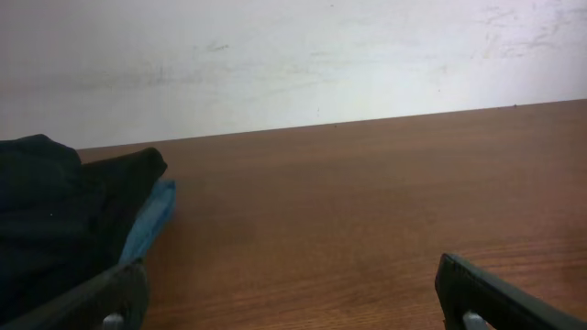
Side offset from my fingertips to the long black fabric garment seen at <71, 202>? It's 15.4 cm left.
What's the remaining forward stroke to the cloth seen at <153, 216>? About 22.4 cm along the axis.
What's the approach-axis offset to the long black fabric garment seen at <71, 202> from the fingertips? Approximately 10.2 cm.
For alignment with the cloth seen at <153, 216>, is a left correction of the hand required? (yes/no) yes
